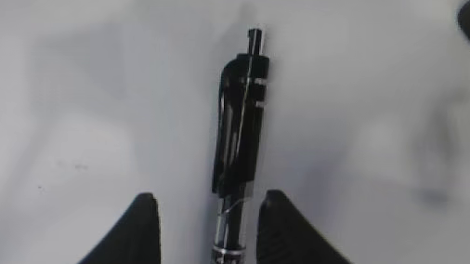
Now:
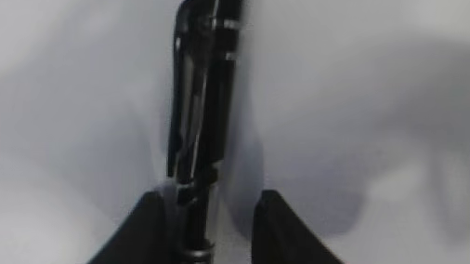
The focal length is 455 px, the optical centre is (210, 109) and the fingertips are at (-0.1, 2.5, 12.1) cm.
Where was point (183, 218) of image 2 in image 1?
[222, 225]
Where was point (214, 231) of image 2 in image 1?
[245, 236]
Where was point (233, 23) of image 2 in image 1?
[261, 80]
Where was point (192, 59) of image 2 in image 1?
[232, 107]
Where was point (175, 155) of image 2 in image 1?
[218, 177]
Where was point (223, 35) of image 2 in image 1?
[254, 89]
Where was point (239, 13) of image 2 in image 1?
[266, 73]
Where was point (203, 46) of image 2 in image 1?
[240, 97]
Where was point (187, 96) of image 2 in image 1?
[228, 134]
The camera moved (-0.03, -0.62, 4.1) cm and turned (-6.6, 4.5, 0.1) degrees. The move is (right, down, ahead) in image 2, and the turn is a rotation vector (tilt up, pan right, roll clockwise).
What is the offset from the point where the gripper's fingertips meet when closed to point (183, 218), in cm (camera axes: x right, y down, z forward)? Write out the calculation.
In image 1: (222, 225)
Lens distortion: small
Corrected for the turn = (222, 225) rotated by (6.6, -4.5, -0.1) degrees = (186, 171)
Shift in y = 171 − 218 = -47 px
Pixels from centre = 171 − 109 = 62 px
Depth = (focal length × move down − pixels from centre × move ahead) ÷ shift = (455 × (-0.62) − 62 × 4.1) ÷ (-47) = (-282.1 − 254.2) ÷ (-47) = -536.3 ÷ (-47) = 11.4 cm
Right of the camera = (x − centre x) × depth ÷ focal length = (183 − 210) × 11.4 ÷ 455 = -0.7 cm
Down from the camera = (y − centre y) × depth ÷ focal length = (218 − 109) × 11.4 ÷ 455 = 2.7 cm
Offset = (right, down, depth) − fingertips = (-0.7, 2.7, 11.4) − (-0.1, 2.5, 12.1) = (-0.6, 0.2, -0.7) cm
Is that point where the fingertips would close? yes
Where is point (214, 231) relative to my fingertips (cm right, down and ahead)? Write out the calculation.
In image 1: (245, 236)
Lens distortion: small
Corrected for the turn = (245, 236) rotated by (6.6, -4.5, -0.1) degrees = (209, 181)
Shift in y = 181 − 231 = -50 px
Pixels from centre = 181 − 109 = 72 px
Depth = (focal length × move down − pixels from centre × move ahead) ÷ shift = (455 × (-0.62) − 72 × 4.1) ÷ (-50) = (-282.1 − 295.2) ÷ (-50) = -577.3 ÷ (-50) = 11.5 cm
Right of the camera = (x − centre x) × depth ÷ focal length = (214 − 210) × 11.5 ÷ 455 = 0.1 cm
Down from the camera = (y − centre y) × depth ÷ focal length = (231 − 109) × 11.5 ÷ 455 = 3.1 cm
Offset = (right, down, depth) − fingertips = (0.1, 3.1, 11.5) − (-0.1, 2.5, 12.1) = (0.2, 0.6, -0.6) cm
Is that point where the fingertips would close? yes
